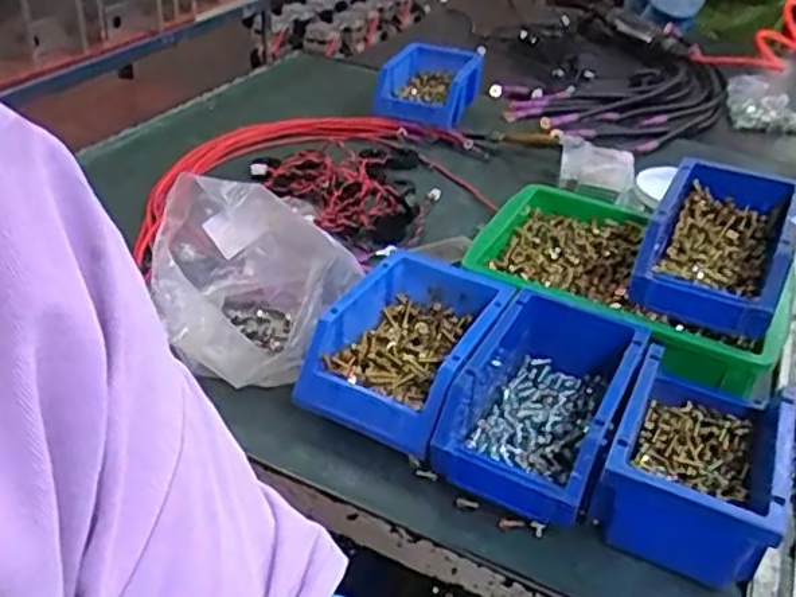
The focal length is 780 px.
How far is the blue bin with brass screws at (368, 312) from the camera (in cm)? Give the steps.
Endpoints: (442, 262), (350, 429)
True size ≈ 14.4 cm
Size in the image = √((442 − 350)² + (429 − 262)²) = 191 px
Depth = focal length × true size / size in the image = 780 × 14.4 / 191 = 58.8 cm
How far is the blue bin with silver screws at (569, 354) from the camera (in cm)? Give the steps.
Endpoints: (574, 306), (494, 504)
True size ≈ 15.3 cm
Size in the image = √((574 − 494)² + (504 − 306)²) = 214 px
Depth = focal length × true size / size in the image = 780 × 15.3 / 214 = 55.8 cm
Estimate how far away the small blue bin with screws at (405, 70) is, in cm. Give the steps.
Endpoints: (378, 74), (477, 93)
True size ≈ 13.7 cm
Size in the image = √((477 − 378)² + (93 − 74)²) = 101 px
Depth = focal length × true size / size in the image = 780 × 13.7 / 101 = 105.8 cm
